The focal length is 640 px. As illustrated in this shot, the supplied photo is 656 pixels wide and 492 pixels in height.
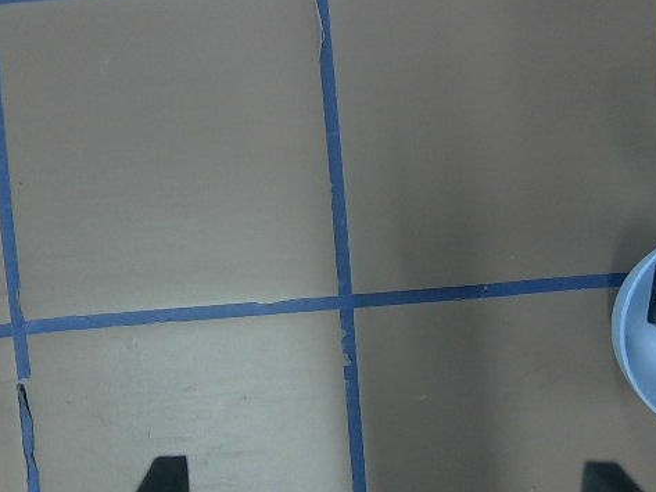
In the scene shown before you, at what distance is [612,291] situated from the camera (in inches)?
18.38

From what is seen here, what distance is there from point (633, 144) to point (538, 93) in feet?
0.250

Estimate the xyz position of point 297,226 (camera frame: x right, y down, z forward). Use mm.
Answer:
(-22, -14, 467)

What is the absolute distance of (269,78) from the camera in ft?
1.527

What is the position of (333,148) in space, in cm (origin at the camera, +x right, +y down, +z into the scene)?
(0.4, -7.0, 46.6)

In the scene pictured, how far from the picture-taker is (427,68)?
464 millimetres

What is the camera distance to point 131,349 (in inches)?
18.51

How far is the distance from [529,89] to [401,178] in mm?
109

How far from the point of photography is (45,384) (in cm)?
47.2

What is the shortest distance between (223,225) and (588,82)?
27.9 centimetres

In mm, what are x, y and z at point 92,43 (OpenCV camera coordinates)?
(-171, -147, 466)

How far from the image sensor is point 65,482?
0.473m

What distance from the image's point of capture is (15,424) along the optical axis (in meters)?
0.473

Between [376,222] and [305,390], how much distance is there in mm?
133

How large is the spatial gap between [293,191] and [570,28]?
0.227m

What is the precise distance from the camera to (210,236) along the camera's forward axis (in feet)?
1.535

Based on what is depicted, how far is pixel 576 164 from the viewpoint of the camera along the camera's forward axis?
46.4 cm

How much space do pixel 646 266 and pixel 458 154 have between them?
14.5 centimetres
